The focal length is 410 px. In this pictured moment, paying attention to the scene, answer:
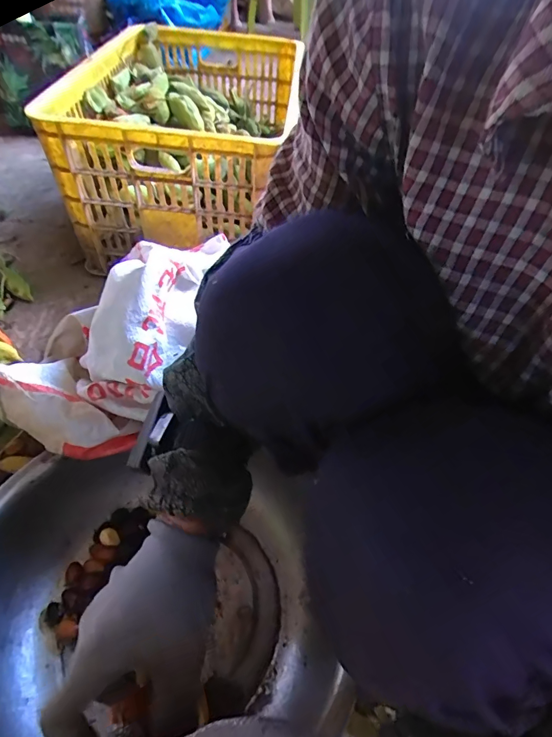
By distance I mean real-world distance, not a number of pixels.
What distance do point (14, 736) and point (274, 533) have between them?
0.982 ft

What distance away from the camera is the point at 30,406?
0.426 meters

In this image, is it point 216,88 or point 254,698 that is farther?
point 216,88

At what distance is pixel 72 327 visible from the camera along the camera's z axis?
60.0 centimetres

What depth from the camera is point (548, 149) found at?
15.8cm

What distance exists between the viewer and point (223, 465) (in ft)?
0.959

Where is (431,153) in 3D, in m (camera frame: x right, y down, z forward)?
(0.068, -0.095, 0.180)

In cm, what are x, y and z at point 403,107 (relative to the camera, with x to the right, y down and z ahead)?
(5.7, -11.7, 18.4)

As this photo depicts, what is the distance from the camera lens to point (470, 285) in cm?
19.4

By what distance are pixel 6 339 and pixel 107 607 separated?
0.630m

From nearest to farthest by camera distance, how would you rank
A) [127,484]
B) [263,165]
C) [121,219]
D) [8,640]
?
[8,640], [127,484], [263,165], [121,219]

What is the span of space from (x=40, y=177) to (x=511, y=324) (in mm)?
1337

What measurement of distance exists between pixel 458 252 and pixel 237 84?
1.081 meters

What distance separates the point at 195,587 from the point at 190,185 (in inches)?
24.68

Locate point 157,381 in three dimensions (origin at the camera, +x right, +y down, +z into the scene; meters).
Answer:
(-0.122, 0.013, 0.417)

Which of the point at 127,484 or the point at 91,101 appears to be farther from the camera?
the point at 91,101

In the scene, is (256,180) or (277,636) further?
(256,180)

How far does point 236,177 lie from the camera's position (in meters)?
0.681

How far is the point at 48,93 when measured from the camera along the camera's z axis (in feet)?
2.310

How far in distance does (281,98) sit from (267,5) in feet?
4.299

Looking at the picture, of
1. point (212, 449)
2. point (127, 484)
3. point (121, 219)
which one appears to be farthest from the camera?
point (121, 219)

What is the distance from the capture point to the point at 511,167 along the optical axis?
0.170 m

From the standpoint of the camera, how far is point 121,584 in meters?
0.272
